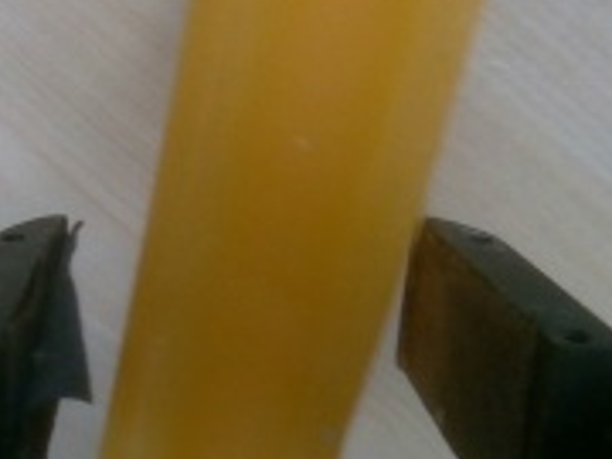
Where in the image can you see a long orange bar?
(300, 205)

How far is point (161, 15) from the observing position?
0.136m

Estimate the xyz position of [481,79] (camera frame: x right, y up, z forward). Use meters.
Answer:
(0.031, 0.027, 0.143)

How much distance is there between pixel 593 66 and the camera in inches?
5.68

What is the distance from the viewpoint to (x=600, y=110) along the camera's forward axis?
147mm

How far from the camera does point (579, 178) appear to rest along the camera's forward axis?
0.152 m

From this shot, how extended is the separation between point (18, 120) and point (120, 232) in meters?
0.030

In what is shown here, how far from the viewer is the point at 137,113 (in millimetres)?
141

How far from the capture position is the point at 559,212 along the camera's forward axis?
154mm

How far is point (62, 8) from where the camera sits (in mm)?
134

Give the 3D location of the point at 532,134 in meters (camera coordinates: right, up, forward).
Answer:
(0.041, 0.018, 0.148)

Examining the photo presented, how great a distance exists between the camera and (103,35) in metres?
0.136
